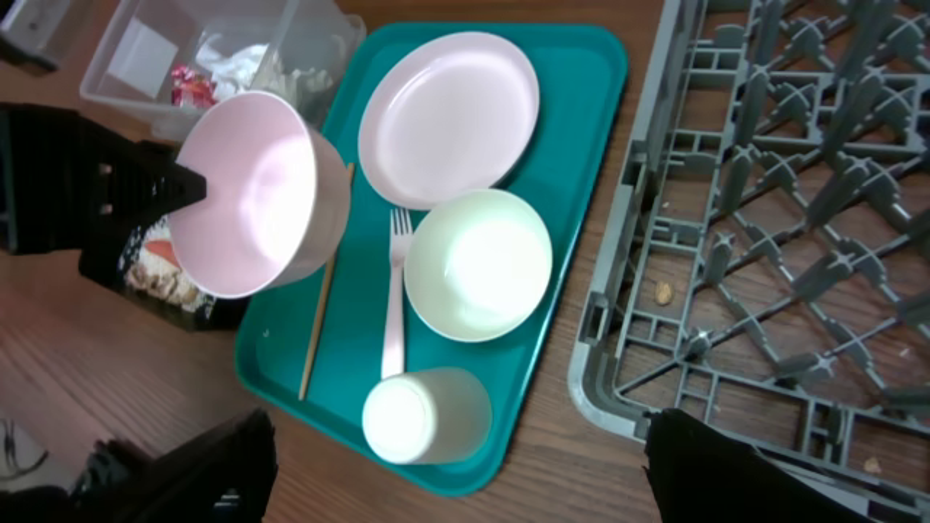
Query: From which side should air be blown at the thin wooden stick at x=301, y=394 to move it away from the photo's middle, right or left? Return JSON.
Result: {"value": "right"}
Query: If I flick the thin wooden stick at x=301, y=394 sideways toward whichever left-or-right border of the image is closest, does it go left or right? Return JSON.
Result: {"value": "left"}
